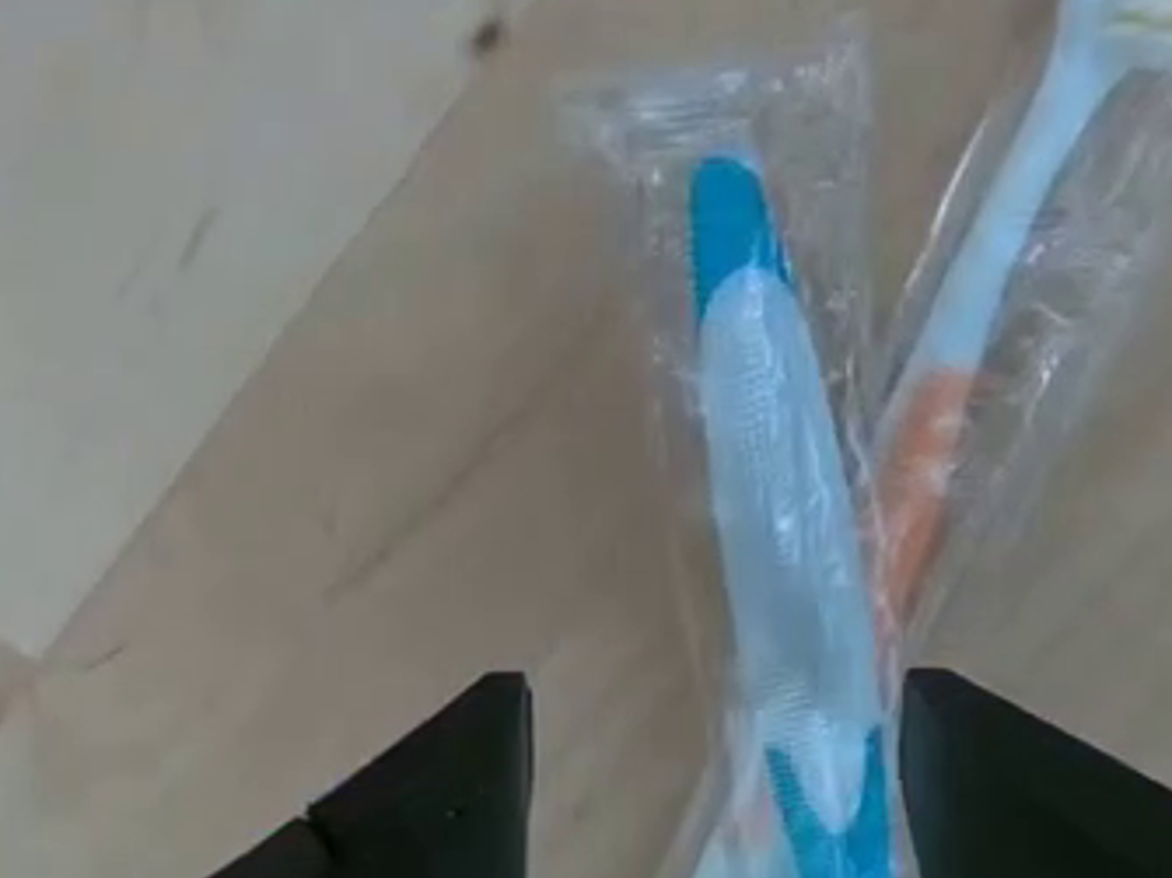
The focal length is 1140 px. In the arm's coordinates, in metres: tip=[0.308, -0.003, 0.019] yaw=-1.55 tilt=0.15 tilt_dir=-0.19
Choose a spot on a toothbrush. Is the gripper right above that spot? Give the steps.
Toothbrush: pixel (785, 515)
Going straight down, the gripper lands at: (682, 622)
Offset right in the image ~ 0.009 m
Offset up in the image ~ 0.017 m
Image right, in the arm's axes = (cos(yaw), sin(yaw)) = (cos(-1.55), sin(-1.55)) = (0.021, -1.000)
Image up, in the arm's axes = (-sin(yaw), cos(yaw)) = (1.000, 0.021)
Move = offset right * image right + offset up * image up = 0.009 * (0.021, -1.000) + 0.017 * (1.000, 0.021) = (0.017, -0.009) m
New position = tip + move = (0.308, -0.003) + (0.017, -0.009) = (0.325, -0.012) m
Distance to move = sqrt(0.017**2 + (-0.009)**2) = 0.019 m
Lined up (within 0.02 m)? 0.019 < 0.02, so yes
